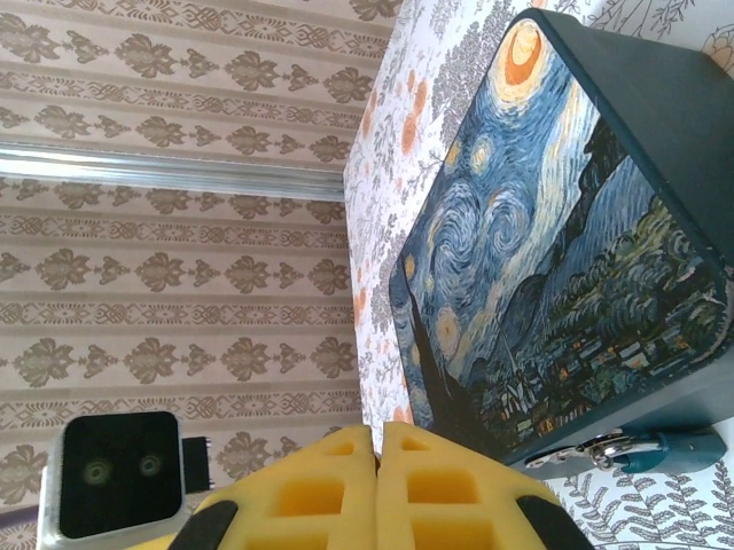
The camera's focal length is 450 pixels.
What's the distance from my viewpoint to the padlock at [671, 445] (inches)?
5.9in
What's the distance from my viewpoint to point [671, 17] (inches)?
7.1in
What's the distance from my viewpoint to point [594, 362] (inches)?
4.6in
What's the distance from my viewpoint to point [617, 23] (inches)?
8.1in
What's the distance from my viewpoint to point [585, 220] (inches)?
4.7in
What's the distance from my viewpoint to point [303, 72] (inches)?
24.7in
